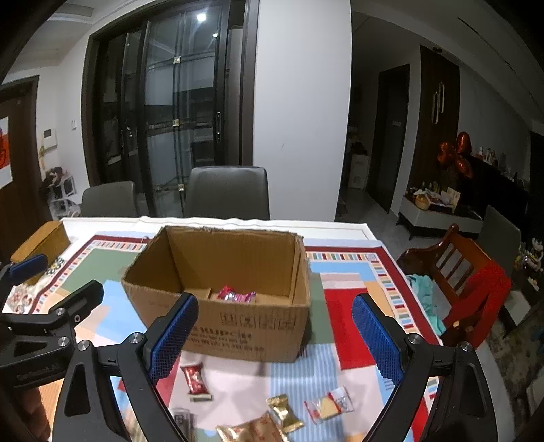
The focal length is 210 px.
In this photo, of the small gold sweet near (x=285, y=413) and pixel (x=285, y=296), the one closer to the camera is the small gold sweet near (x=285, y=413).
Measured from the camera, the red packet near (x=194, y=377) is 9 inches away.
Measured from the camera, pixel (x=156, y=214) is 64 inches away.
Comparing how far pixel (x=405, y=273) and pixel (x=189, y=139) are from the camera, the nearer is pixel (x=405, y=273).
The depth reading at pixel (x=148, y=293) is 8 inches.
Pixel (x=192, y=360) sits 10 inches from the camera.
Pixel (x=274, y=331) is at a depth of 9 inches.
